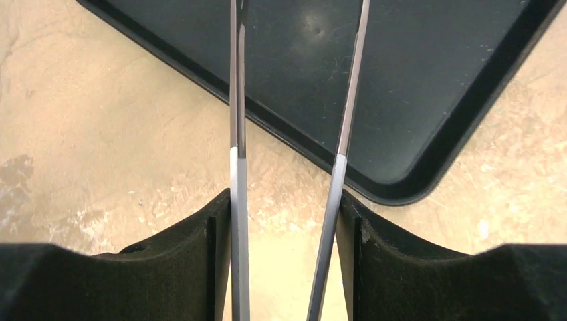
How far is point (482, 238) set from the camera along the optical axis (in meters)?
0.240

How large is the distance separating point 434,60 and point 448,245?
15.5 centimetres

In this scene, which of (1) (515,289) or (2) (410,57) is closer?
(1) (515,289)

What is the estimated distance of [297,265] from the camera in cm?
24.8

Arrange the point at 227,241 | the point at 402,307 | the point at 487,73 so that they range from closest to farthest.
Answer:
the point at 402,307 → the point at 227,241 → the point at 487,73

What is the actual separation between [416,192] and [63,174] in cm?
30.1

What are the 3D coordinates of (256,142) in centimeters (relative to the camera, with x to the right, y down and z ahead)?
(-2.7, -1.8, 24.6)

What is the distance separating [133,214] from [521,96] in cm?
34.3

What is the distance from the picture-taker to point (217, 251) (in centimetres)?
10.2

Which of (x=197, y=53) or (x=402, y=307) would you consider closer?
(x=402, y=307)

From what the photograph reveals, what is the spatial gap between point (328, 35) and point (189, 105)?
0.431 ft

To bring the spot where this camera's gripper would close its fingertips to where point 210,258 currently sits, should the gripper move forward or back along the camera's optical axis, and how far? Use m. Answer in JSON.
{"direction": "back", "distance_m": 0.056}

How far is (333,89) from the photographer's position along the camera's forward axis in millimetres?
240

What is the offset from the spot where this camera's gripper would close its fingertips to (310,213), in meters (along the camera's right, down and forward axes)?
(0.020, 0.026, 0.096)

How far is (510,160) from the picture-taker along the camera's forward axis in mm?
236

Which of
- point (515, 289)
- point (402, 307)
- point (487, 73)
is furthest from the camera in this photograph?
point (487, 73)

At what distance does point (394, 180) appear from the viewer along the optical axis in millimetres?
237

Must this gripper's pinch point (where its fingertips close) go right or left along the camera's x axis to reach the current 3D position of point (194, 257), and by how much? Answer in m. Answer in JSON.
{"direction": "left", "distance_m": 0.024}

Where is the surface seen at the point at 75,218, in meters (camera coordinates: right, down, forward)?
(-0.191, 0.048, 0.255)

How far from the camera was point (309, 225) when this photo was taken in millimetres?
246

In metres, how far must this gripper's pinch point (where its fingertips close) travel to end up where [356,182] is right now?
0.096

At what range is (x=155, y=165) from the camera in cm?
25.0

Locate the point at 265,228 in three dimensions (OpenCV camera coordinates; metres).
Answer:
(-0.020, 0.055, 0.248)

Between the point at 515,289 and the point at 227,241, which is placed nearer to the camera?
the point at 515,289

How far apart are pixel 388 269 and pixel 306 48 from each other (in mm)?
211

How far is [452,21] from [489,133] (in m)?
0.097

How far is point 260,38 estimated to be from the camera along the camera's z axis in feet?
0.793
